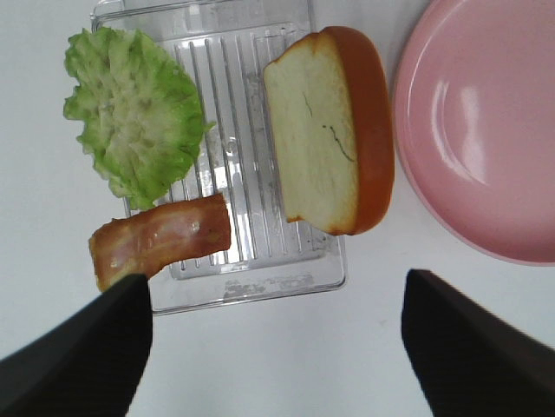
Query: what correction lines the end effector up with the lettuce? horizontal and vertical
A: 89 millimetres right, 14 millimetres up
B: 89 millimetres left, 14 millimetres up
Result: B
Query: Depth of the lettuce from the viewer?
A: 280 millimetres
B: 99 millimetres
C: 471 millimetres
D: 166 millimetres
Result: A
